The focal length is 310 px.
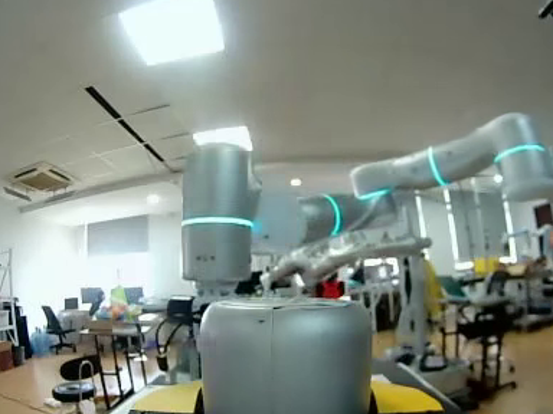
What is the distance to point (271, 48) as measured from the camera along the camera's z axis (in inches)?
81.25

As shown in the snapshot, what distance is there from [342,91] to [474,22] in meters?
1.39

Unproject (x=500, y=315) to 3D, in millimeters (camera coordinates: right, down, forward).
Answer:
(1776, 794, 1825)

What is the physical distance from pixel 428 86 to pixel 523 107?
4.633 ft

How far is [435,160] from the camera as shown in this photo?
24.62 inches

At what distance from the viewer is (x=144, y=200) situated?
15.298 feet

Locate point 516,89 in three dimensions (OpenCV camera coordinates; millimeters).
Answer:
(2426, -1355, 2282)

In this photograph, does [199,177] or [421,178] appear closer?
[199,177]

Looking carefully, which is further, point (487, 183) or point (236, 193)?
point (487, 183)

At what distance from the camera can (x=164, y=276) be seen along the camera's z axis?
4676 millimetres

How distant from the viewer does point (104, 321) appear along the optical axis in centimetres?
191.6

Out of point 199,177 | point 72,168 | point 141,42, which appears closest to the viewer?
point 199,177

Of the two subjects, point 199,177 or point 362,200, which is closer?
point 199,177

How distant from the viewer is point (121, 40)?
1671 mm

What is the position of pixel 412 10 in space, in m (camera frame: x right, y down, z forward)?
(0.877, -1.385, 1.613)

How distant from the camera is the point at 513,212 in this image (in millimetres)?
4016

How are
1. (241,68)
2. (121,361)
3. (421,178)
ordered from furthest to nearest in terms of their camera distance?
(121,361)
(241,68)
(421,178)

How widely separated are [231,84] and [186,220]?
92.33 inches

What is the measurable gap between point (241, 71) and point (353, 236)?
63.06 inches

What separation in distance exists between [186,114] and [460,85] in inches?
104.66

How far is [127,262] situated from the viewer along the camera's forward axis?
4736 mm

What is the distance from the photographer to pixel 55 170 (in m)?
3.23

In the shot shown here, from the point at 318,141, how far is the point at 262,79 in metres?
1.47
